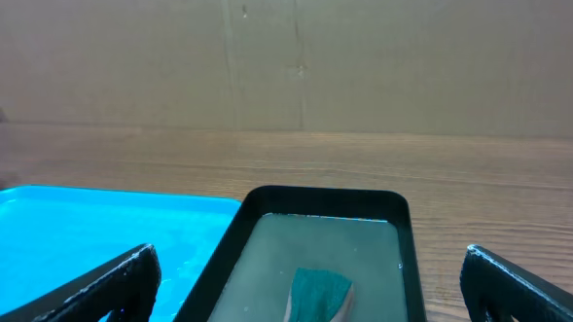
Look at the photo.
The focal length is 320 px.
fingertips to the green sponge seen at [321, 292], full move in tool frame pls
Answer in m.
Go 0.010 m right, 0.152 m down and 0.118 m forward.

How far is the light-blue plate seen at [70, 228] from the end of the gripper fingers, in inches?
It measures 17.4 in.

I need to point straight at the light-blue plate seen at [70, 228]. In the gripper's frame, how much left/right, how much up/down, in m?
It's 0.310 m left and 0.194 m down.

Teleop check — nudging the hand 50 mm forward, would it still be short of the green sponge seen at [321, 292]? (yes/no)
yes

